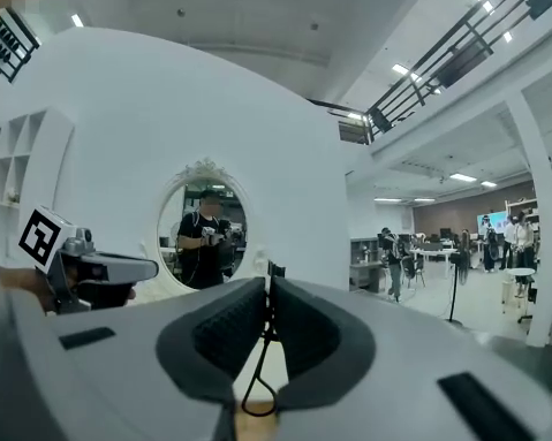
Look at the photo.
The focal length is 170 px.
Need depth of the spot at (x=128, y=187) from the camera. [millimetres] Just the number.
722
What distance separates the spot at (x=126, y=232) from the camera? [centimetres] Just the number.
71.8
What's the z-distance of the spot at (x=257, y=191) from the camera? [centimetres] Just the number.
88.3
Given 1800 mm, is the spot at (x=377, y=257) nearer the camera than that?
No.
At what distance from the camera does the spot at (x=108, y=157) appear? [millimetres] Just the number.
686
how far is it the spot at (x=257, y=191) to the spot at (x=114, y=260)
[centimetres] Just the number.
74.8
